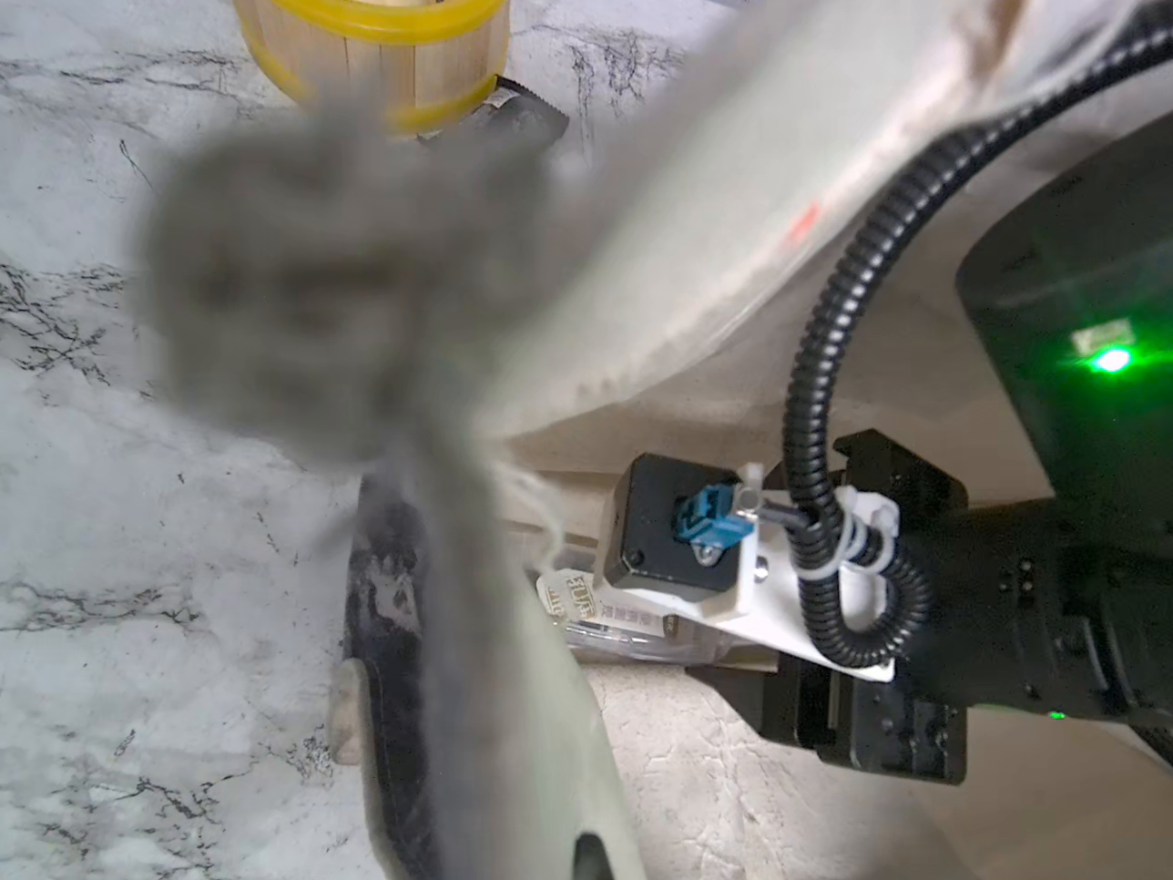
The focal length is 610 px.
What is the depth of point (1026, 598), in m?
0.143
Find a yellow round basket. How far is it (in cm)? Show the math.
Pixel: (425, 56)
Edges: (249, 47), (506, 47)
Size in pixels = 506 - 249 = 257 px
True size: about 14.4 cm
Depth = focal length * true size / size in pixels = 610 * 14.4 / 257 = 34.2 cm
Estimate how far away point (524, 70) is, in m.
0.398
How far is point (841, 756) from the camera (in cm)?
16.6
